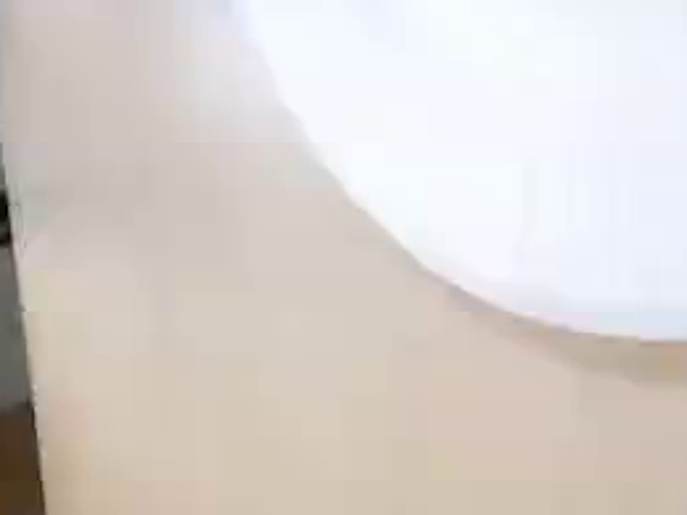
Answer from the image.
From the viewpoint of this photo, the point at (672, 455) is 5.5 in away.
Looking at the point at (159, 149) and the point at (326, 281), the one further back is the point at (159, 149).
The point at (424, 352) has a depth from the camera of 7.0 in.
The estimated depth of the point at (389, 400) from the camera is 7.4 in.
